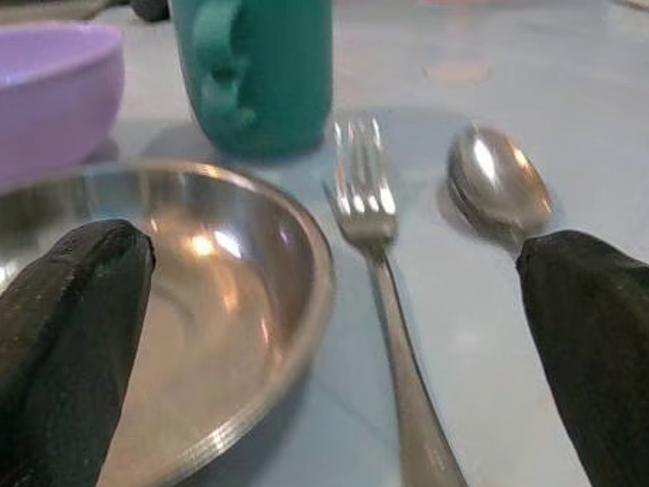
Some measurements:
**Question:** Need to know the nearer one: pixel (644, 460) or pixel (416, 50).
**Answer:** Pixel (644, 460)

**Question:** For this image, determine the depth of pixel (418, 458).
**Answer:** 5.7 inches

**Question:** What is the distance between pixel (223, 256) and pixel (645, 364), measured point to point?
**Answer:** 6.2 inches

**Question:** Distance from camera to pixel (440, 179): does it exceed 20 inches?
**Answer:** Nope

